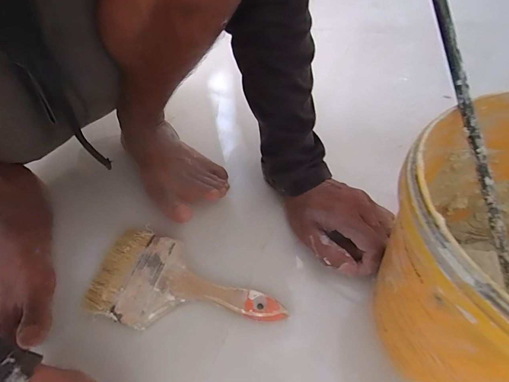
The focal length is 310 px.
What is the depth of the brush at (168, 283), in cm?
32.4
